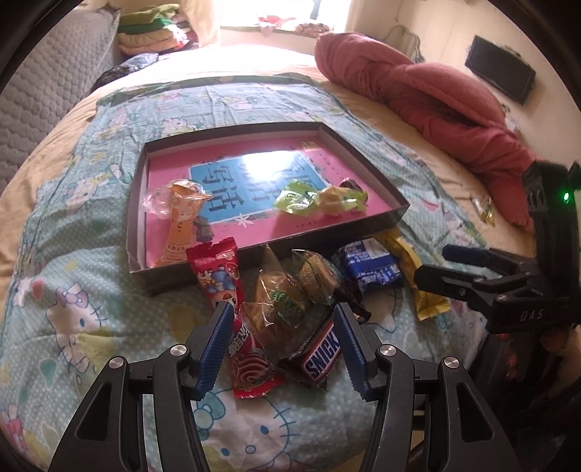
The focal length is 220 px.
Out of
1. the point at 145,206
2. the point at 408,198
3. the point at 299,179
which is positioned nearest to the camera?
the point at 145,206

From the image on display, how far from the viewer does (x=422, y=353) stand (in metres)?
0.166

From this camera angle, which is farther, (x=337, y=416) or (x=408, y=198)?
(x=408, y=198)

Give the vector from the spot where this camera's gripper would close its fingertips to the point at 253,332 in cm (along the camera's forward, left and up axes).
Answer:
(1.1, 2.2, -2.0)

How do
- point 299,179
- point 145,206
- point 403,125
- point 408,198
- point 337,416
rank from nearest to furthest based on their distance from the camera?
point 337,416 → point 145,206 → point 299,179 → point 408,198 → point 403,125

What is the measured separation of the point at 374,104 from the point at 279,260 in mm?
743

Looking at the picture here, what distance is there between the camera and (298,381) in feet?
0.448

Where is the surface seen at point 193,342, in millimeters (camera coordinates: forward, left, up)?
(79, 37, -37)

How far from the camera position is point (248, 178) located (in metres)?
0.266

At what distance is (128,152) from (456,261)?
0.486 meters

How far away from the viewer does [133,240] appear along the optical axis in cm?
16.9

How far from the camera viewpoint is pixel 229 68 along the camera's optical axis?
2.082ft

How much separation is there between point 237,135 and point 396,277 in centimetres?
29.6

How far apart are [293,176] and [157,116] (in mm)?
346

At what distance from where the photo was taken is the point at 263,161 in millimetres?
294

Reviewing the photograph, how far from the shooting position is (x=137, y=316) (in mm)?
144

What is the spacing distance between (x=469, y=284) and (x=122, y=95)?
793 mm

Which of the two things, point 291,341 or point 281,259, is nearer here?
point 291,341

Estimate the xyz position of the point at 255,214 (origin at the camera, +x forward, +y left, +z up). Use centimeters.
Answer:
(23.2, 3.3, 3.6)

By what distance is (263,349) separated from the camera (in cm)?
14.2

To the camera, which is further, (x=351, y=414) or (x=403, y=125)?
(x=403, y=125)

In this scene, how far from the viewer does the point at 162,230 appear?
19.9 centimetres

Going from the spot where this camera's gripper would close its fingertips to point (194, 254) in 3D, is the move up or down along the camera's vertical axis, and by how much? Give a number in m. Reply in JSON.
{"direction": "up", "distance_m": 0.031}

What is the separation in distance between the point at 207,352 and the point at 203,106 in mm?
496

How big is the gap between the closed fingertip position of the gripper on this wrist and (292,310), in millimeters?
23

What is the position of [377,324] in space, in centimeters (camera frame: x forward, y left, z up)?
(18.2, -8.2, -6.8)

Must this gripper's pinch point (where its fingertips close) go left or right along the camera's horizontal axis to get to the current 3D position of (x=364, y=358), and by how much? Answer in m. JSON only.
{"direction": "right", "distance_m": 0.029}
